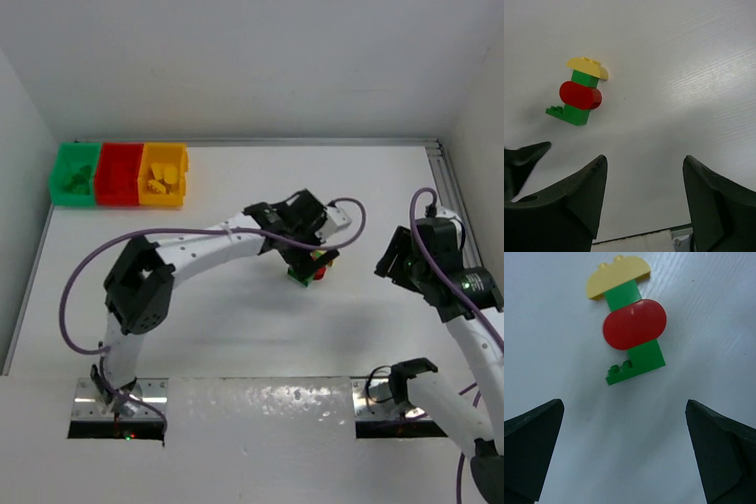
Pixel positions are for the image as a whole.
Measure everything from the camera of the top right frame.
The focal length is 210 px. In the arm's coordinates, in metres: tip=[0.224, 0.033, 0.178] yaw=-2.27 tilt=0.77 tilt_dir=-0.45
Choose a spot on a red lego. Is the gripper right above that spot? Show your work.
Red lego: at (580, 95)
Spot straight below the gripper: (673, 130)
Error right in the picture ≈ -0.140 m
Error up in the picture ≈ 0.056 m
Picture right, in the arm's axes = (cos(yaw), sin(yaw)) = (cos(-2.27), sin(-2.27)) = (-0.644, -0.765)
Picture up, in the arm's axes = (-sin(yaw), cos(yaw)) = (0.765, -0.644)
Move = error right × picture right + error up × picture up = -0.140 × (-0.644, -0.765) + 0.056 × (0.765, -0.644) = (0.133, 0.071) m
New position = tip + move = (0.224, 0.033) + (0.133, 0.071) = (0.357, 0.104) m
Distance to move = √(0.133² + 0.071²) = 0.151 m
Lined up (within 0.02 m)? 0.151 ≥ 0.02, so no
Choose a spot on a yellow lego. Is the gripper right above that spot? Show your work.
Yellow lego: at (587, 67)
Spot straight below the gripper: (673, 130)
Error right in the picture ≈ -0.126 m
Error up in the picture ≈ 0.099 m
Picture right, in the arm's axes = (cos(yaw), sin(yaw)) = (cos(-2.27), sin(-2.27)) = (-0.644, -0.765)
Picture up, in the arm's axes = (-sin(yaw), cos(yaw)) = (0.765, -0.644)
Move = error right × picture right + error up × picture up = -0.126 × (-0.644, -0.765) + 0.099 × (0.765, -0.644) = (0.157, 0.033) m
New position = tip + move = (0.224, 0.033) + (0.157, 0.033) = (0.381, 0.066) m
Distance to move = √(0.157² + 0.033²) = 0.160 m
Lined up (within 0.02 m)? 0.160 ≥ 0.02, so no
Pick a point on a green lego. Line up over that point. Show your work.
Green lego: at (569, 114)
Spot straight below the gripper: (673, 130)
Error right in the picture ≈ -0.163 m
Error up in the picture ≈ 0.028 m
Picture right, in the arm's axes = (cos(yaw), sin(yaw)) = (cos(-2.27), sin(-2.27)) = (-0.644, -0.765)
Picture up, in the arm's axes = (-sin(yaw), cos(yaw)) = (0.765, -0.644)
Move = error right × picture right + error up × picture up = -0.163 × (-0.644, -0.765) + 0.028 × (0.765, -0.644) = (0.126, 0.107) m
New position = tip + move = (0.224, 0.033) + (0.126, 0.107) = (0.350, 0.140) m
Distance to move = √(0.126² + 0.107²) = 0.165 m
Lined up to begin with (within 0.02 m)? 0.165 ≥ 0.02, so no
